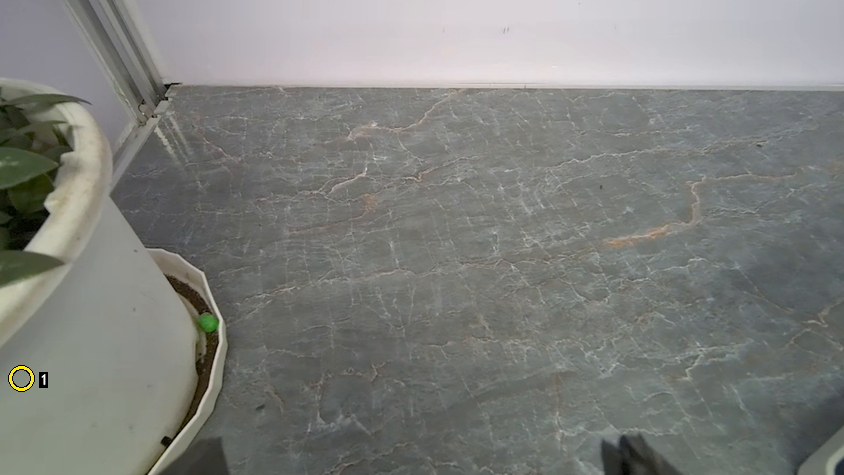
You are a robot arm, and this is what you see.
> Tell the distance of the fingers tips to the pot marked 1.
roughly 12.9 cm
